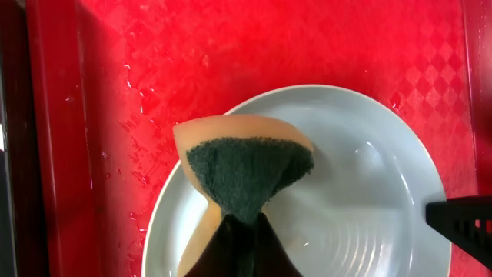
Q1. How far does the hand have to reach forward to get level with the plate at <361, 207>, in cm? Digits only.
A1. 5.7

Q2. hmm, the plate at <361, 207>... left of my hand or right?
A2. right

